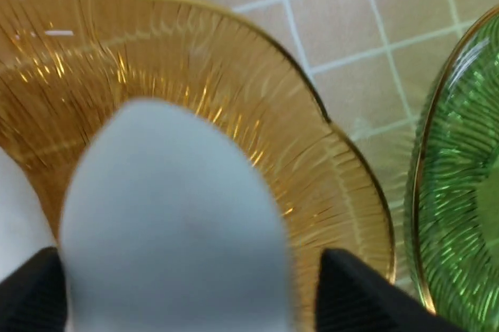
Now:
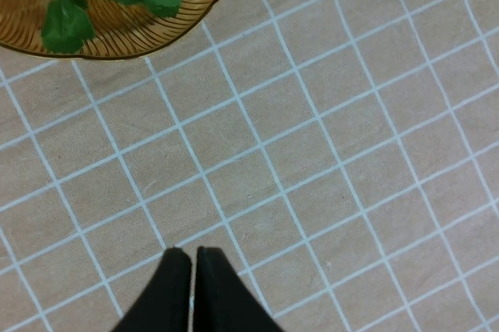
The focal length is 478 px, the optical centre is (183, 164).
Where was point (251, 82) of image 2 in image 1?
out of view
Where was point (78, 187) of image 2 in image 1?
out of view
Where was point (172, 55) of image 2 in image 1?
out of view
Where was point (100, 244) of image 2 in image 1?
out of view
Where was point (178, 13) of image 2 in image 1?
out of view
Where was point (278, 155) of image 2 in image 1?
out of view
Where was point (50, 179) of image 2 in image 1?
out of view
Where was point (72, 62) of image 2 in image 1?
out of view
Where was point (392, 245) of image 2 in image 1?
out of view
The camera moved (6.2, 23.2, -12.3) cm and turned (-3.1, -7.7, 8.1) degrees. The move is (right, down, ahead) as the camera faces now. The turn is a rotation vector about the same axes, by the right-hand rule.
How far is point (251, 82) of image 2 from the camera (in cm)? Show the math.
Match in image 1: out of view, so can't triangulate
Depth by eye ≈ 34.9 cm
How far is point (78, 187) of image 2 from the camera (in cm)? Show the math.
Match in image 1: out of view, so can't triangulate
Depth by eye ≈ 33.4 cm
